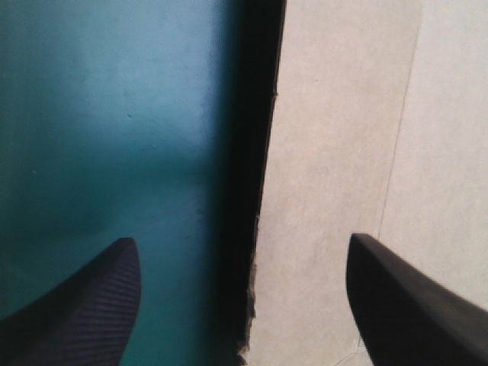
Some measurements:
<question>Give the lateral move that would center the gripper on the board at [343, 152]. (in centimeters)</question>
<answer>4.7 right</answer>
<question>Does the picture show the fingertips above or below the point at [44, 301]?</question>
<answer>above</answer>
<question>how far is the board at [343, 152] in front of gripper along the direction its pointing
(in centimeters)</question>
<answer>6.6</answer>
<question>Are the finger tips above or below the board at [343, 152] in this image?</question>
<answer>below</answer>
